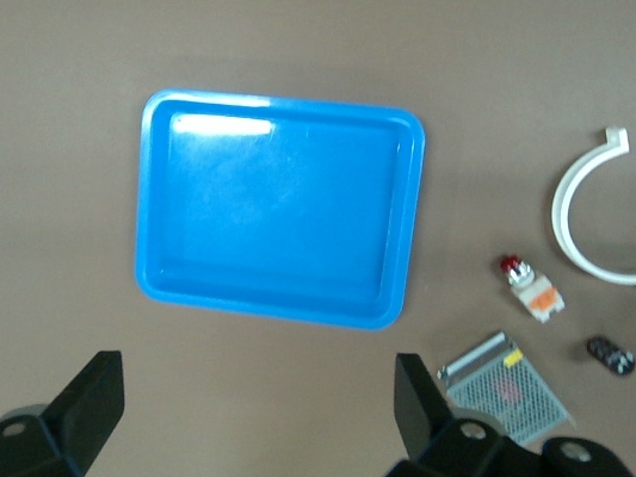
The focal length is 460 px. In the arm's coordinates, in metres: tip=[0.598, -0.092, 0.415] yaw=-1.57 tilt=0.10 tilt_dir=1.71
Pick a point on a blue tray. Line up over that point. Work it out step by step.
Blue tray: at (277, 202)
Going straight down, the gripper lands at: (311, 220)
Gap right in the picture ~ -0.042 m
Gap up in the picture ~ 0.023 m
Picture right, in the arm's axes = (cos(yaw), sin(yaw)) = (cos(-1.57), sin(-1.57)) = (0.001, -1.000)
Picture up, in the arm's axes = (-sin(yaw), cos(yaw)) = (1.000, 0.001)
Move = gap right * picture right + gap up * picture up = -0.042 * (0.001, -1.000) + 0.023 * (1.000, 0.001) = (0.023, 0.042) m
Goal = tip + move = (0.598, -0.092) + (0.023, 0.042) = (0.621, -0.050) m
Distance to move = sqrt(0.023**2 + 0.042**2) = 0.048 m
Lined up to begin with (within 0.02 m)? 0.048 >= 0.02, so no
